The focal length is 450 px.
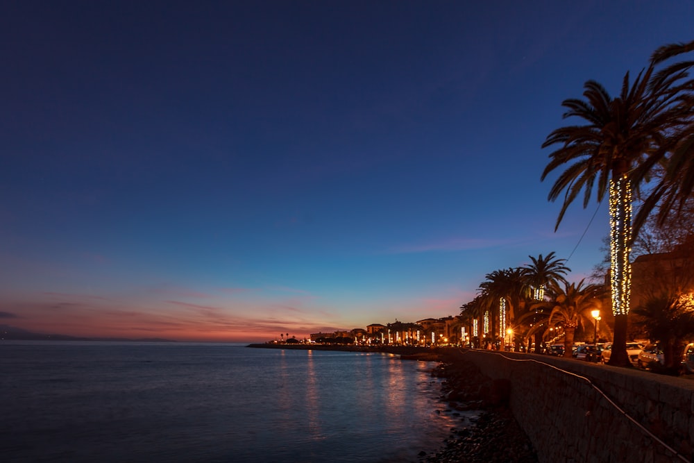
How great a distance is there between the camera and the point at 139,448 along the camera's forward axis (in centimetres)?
2333

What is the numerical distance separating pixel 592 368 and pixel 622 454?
9.59 feet

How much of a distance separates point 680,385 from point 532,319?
37.3 metres

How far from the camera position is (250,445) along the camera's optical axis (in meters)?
23.7

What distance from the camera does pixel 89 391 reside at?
161 feet

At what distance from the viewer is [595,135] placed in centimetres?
1948

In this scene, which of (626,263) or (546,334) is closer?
(626,263)

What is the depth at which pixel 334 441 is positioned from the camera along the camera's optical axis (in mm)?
24109

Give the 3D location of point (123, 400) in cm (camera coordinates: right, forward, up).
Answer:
(-2078, 4206, -1577)

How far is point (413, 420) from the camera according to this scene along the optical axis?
28859 mm

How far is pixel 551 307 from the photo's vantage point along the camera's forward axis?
3566 cm

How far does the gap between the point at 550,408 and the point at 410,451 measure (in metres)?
8.78

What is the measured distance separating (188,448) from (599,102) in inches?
1015

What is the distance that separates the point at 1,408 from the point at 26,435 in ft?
46.3

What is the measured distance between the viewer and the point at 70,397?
1741 inches

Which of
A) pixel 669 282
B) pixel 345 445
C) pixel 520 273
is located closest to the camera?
pixel 345 445

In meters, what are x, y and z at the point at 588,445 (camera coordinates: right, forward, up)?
(5.18, 9.67, -4.59)

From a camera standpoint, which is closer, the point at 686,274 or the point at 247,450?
the point at 247,450

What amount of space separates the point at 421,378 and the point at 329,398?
21.6m

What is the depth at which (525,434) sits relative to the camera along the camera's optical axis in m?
18.6

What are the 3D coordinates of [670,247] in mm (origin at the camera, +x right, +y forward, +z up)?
(18145, 25312, -895)

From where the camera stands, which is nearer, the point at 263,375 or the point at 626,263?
the point at 626,263

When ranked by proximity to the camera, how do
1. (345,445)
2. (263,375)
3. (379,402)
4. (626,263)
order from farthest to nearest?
(263,375)
(379,402)
(345,445)
(626,263)
